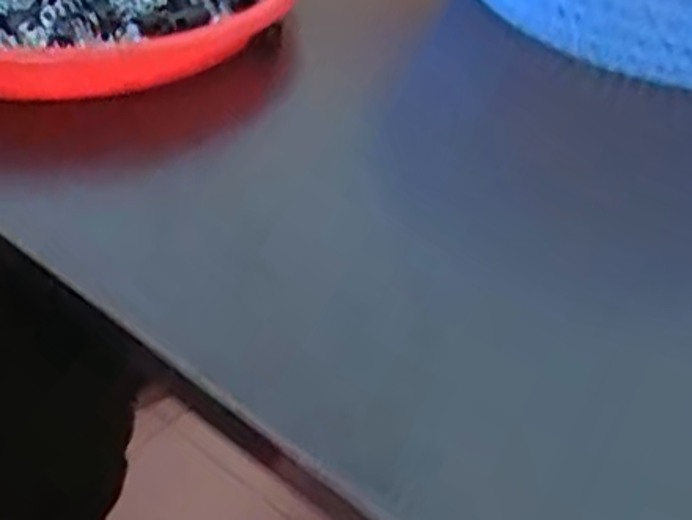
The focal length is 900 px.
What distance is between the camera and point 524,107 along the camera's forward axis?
1.667ft

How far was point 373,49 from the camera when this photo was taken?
25.57 inches

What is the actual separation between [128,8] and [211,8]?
3.9 cm

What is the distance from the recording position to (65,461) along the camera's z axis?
613mm

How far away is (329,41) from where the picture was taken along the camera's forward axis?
67.3 centimetres

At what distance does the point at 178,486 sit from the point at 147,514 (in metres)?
0.05

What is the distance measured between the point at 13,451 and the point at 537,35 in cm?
43.4

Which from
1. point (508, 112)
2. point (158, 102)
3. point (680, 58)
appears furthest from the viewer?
point (508, 112)

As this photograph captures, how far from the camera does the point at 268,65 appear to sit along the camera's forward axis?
0.41 meters

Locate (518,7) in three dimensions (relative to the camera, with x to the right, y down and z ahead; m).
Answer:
(0.085, -0.126, 0.442)

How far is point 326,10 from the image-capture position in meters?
0.67

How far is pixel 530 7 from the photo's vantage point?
434 mm

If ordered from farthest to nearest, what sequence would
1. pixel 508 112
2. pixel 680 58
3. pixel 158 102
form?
pixel 508 112 → pixel 158 102 → pixel 680 58

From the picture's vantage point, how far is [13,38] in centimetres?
35.5

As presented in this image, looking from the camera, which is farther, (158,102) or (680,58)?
(158,102)

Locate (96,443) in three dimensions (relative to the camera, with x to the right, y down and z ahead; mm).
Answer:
(-166, 121, 607)

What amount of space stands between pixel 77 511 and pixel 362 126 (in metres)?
0.34

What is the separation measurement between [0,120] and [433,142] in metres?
0.29

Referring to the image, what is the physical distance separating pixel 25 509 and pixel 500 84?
42.3 centimetres

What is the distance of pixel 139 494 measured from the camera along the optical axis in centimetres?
101.5

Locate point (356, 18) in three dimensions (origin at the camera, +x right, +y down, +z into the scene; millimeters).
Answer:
(7, -175, 640)

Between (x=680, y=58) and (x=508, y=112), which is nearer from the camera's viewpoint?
(x=680, y=58)
